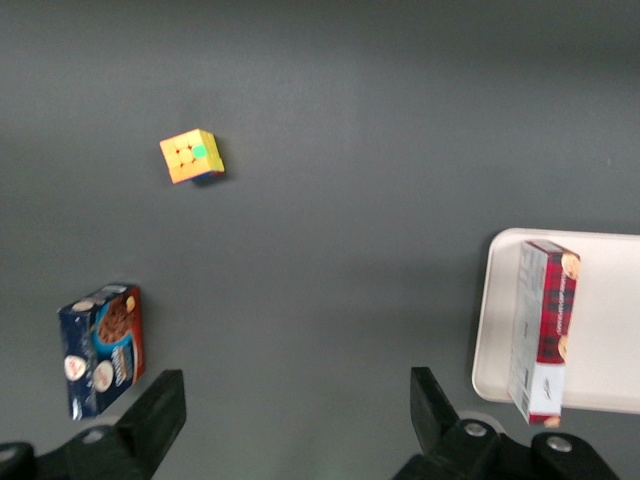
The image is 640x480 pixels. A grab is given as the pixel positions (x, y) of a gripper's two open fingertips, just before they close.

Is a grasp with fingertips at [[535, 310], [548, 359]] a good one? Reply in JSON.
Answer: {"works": false, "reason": "too_narrow"}

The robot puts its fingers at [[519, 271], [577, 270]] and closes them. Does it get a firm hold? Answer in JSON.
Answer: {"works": false, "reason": "off_balance"}

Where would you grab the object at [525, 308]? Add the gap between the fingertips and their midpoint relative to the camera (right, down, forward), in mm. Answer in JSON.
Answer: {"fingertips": [[513, 316], [575, 313]], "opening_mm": 79, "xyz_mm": [294, 93, 512]}

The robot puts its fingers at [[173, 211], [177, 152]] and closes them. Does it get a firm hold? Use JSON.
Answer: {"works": false, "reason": "finger_hits_object"}

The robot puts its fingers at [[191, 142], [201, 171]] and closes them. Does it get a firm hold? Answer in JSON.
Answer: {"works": false, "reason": "too_narrow"}

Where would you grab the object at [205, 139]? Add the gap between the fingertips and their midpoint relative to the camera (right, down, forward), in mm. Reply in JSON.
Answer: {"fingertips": [[179, 128], [210, 185]], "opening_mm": 88, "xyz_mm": [-179, -123, 543]}

